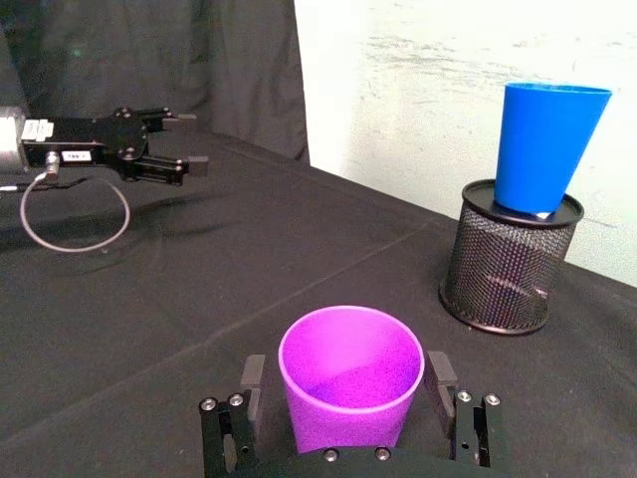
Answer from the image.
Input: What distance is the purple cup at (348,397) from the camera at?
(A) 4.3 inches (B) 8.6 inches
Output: B
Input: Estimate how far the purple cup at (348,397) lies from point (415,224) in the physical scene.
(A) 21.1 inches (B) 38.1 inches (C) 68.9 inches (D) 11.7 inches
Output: D
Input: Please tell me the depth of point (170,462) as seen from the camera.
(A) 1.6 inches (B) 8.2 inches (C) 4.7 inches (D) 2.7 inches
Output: B
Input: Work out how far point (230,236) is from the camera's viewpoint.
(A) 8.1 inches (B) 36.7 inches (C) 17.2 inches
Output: C
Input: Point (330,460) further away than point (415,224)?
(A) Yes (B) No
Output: B
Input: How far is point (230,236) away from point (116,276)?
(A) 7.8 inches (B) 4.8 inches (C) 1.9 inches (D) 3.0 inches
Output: B
